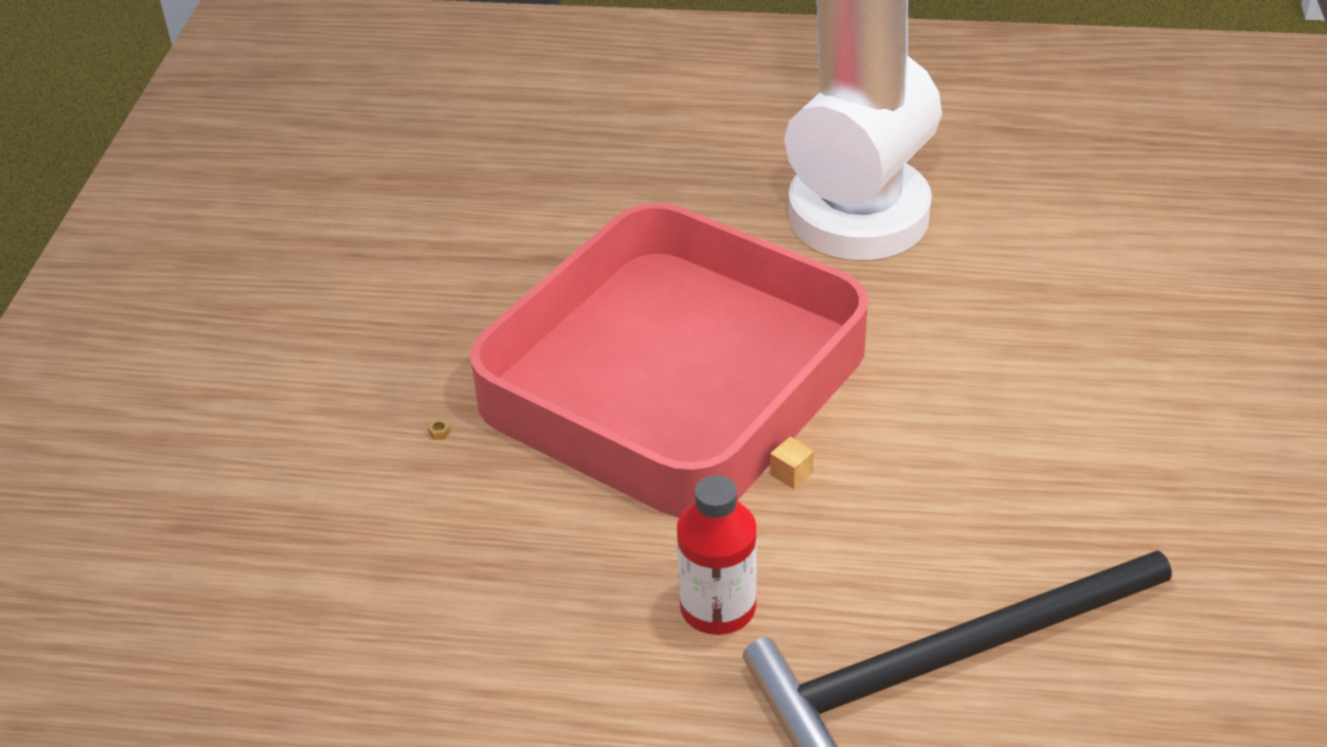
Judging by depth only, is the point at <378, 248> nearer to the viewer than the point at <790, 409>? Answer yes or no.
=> No.
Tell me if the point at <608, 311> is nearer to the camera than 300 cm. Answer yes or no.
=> Yes.
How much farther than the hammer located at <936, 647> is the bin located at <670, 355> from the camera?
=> About 28 cm.
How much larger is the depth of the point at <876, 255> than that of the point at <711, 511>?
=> About 39 cm.
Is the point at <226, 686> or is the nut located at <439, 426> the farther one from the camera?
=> The nut located at <439, 426>.
